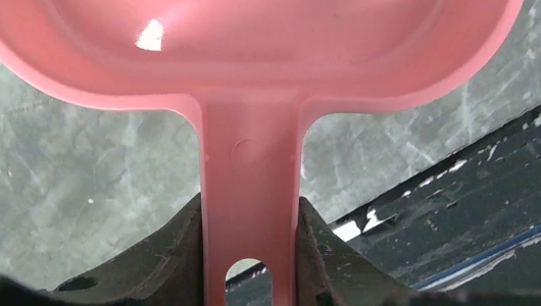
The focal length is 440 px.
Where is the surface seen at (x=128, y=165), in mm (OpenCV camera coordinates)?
(-62, 6, 192)

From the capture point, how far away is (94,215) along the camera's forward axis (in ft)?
0.68

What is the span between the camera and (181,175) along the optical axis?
0.20m

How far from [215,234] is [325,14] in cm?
7.4

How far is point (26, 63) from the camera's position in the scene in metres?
0.11

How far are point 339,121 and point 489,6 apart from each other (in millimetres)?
78

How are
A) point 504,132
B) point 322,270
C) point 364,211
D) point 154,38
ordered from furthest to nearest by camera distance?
point 364,211 > point 504,132 > point 154,38 > point 322,270

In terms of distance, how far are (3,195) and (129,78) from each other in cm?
11.8

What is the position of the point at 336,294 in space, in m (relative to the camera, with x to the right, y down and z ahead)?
(0.010, 0.022, 0.069)

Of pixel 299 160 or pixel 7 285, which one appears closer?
pixel 7 285

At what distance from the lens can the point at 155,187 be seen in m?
0.20

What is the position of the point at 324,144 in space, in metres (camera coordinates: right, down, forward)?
(0.023, -0.004, 0.188)

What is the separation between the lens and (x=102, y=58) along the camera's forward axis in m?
0.13

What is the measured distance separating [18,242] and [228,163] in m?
0.16

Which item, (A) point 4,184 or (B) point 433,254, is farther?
(B) point 433,254

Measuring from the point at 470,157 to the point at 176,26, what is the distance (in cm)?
13.6

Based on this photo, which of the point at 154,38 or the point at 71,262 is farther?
the point at 71,262

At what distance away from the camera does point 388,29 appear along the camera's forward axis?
13.4cm

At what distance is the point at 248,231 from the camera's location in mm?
117

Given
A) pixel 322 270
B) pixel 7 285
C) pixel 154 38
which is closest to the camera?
pixel 7 285

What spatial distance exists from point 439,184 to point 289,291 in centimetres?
10.8

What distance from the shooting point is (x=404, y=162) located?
7.63 inches

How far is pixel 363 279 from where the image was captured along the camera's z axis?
0.258 ft
